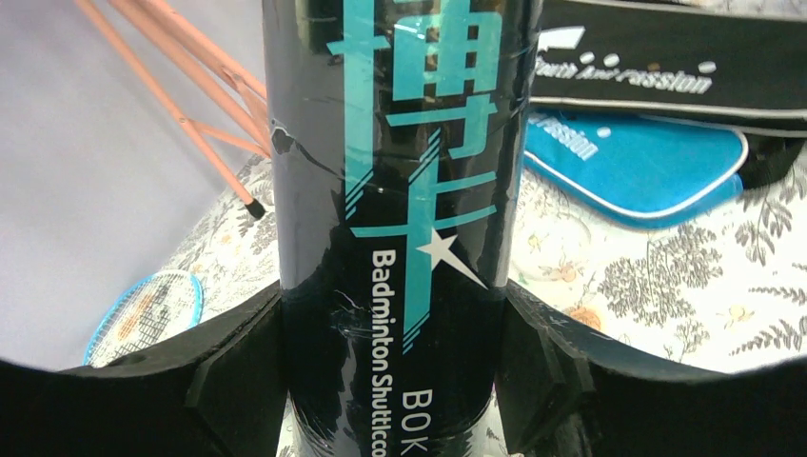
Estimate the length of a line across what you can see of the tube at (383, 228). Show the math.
Actual size ≈ 5.5 cm
Edge pixels: (278, 228), (511, 228)
Apparent size = 511 - 278 = 233 px
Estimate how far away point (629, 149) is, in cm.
31.8
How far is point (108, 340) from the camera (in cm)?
58.8
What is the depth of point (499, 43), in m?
0.077
